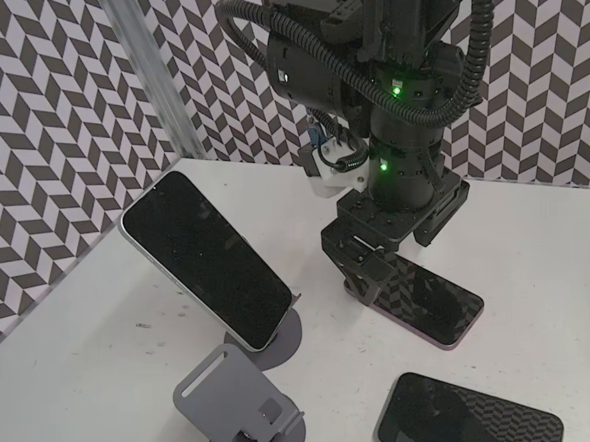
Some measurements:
[request] Compared to the point at (223, 398), how much farther from the lens is the point at (395, 273)? (in centimeters) Answer in JSON.
[reply] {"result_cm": 13.8}
[request] Of the point at (458, 373) and the point at (68, 289), which one is farther from the camera? Answer in JSON.
[reply] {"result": "point at (68, 289)"}
[request] How much distance separates the camera from the point at (211, 370)? (in centimeters) Answer in JSON.
[reply] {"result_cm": 33.0}
[request] The point at (223, 398) is how far from the point at (211, 370)? (in centimeters) Answer in JSON.
[reply] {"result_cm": 2.2}
[request] please estimate depth for the point at (246, 292)
(in centimeters) Answer in JSON.
[reply] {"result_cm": 40.1}
[request] Need depth of the point at (544, 149) from the camera. (in centimeters) Answer in JSON.
[reply] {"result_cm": 56.3}
[request] Distance of the point at (458, 373) relative to the point at (395, 273)? (in centimeters) Answer in JSON.
[reply] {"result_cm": 13.2}
